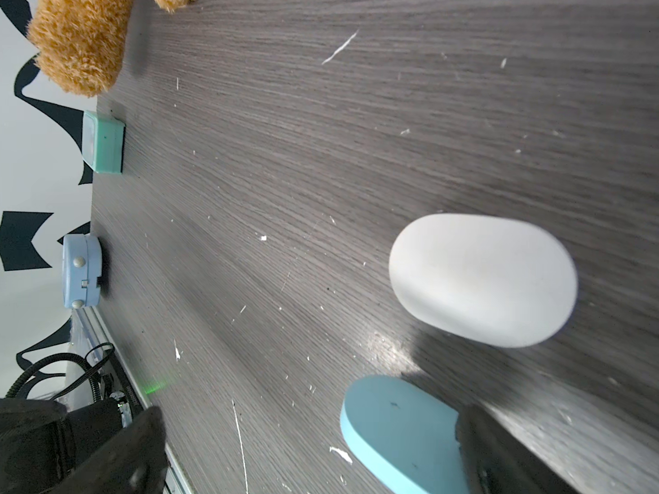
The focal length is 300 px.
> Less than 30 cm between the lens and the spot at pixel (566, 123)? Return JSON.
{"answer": true}
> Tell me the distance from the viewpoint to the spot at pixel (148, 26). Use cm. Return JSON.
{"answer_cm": 30.5}
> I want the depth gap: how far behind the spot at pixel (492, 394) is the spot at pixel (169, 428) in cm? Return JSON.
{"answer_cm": 19.3}
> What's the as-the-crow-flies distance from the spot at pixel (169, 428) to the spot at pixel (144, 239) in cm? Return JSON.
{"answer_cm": 19.8}
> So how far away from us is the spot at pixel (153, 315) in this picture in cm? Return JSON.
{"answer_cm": 33.3}
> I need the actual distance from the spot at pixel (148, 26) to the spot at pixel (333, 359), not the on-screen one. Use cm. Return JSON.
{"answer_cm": 36.1}
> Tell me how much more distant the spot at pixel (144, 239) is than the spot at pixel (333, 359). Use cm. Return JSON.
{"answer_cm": 16.0}
